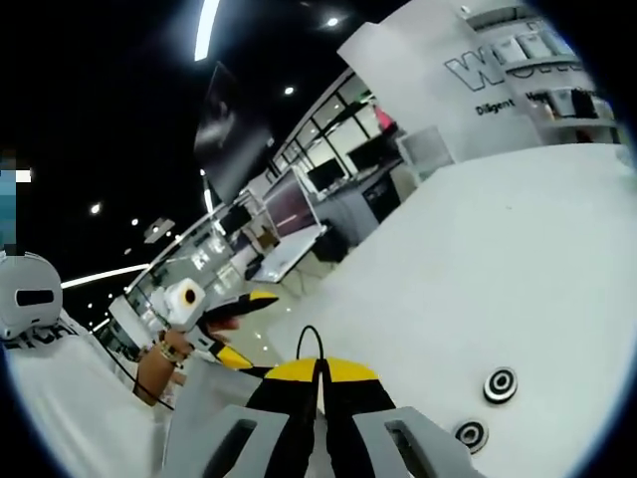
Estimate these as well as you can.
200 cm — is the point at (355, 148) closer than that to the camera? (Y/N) N
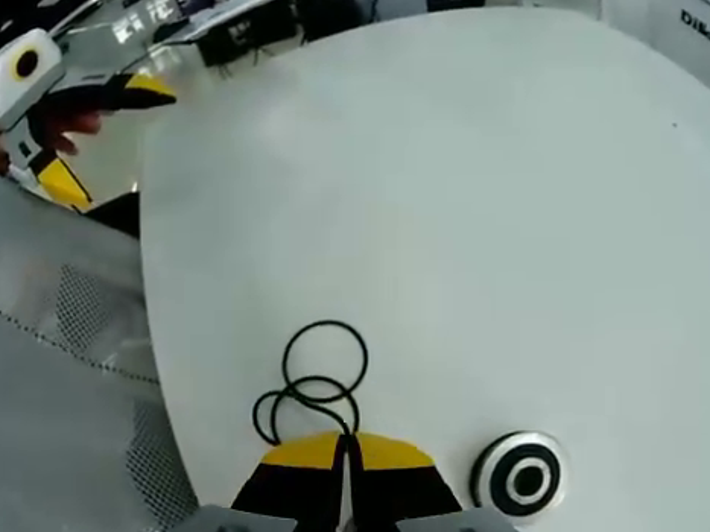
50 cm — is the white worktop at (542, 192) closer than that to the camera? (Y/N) Y
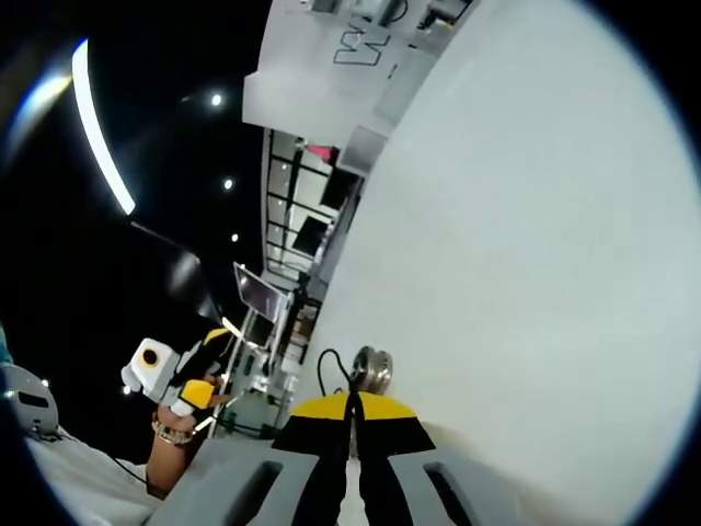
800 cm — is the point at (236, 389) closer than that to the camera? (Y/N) Y
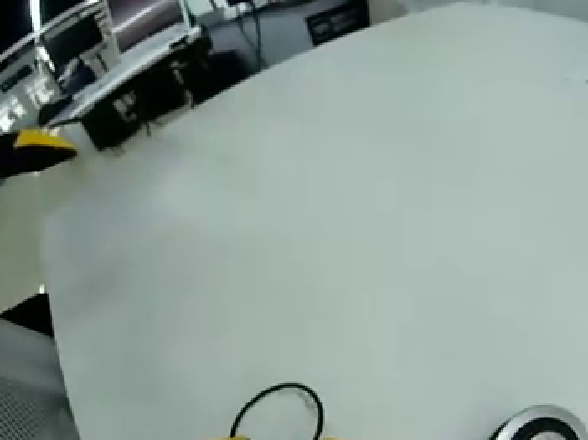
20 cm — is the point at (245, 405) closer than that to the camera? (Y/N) Y
